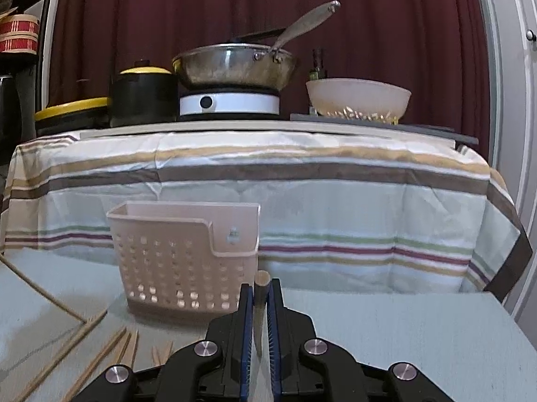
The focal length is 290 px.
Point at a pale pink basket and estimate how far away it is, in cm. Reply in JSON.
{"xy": [184, 256], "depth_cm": 31.1}
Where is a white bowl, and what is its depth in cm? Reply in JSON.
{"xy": [337, 97], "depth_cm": 49.3}
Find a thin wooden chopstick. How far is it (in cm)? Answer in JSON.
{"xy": [93, 323], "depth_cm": 32.0}
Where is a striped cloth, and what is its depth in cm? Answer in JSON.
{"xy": [358, 213], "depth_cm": 46.0}
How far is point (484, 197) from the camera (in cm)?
38.1
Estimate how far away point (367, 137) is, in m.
0.463
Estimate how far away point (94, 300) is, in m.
0.367
